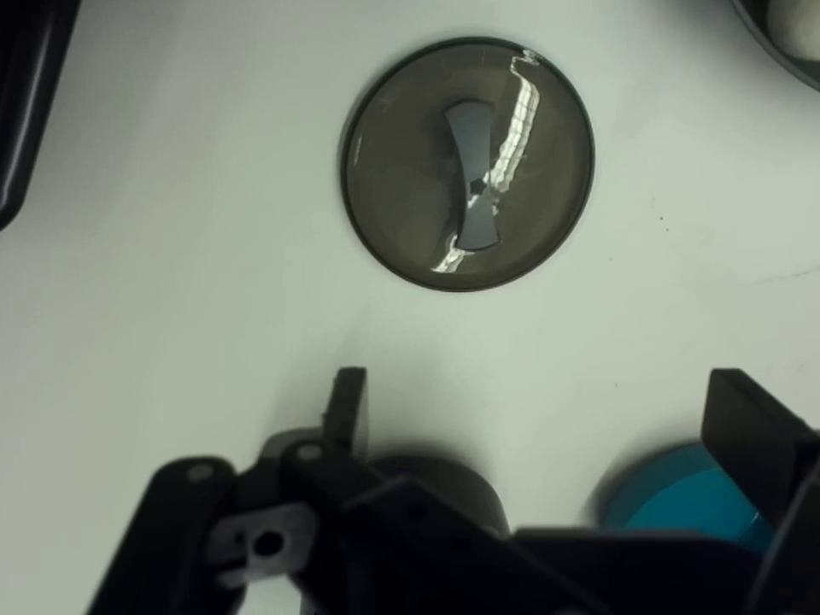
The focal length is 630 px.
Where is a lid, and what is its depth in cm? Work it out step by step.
Location: (467, 163)
Edges: (342, 165), (593, 165)
Size in pixels = 593 − 342 = 251 px
True size ≈ 11.3 cm
Depth = focal length × true size ÷ size in pixels = 630 × 11.3 ÷ 251 = 28.4 cm
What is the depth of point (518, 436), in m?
0.357
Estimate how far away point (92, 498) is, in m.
0.338
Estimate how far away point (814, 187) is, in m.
0.308
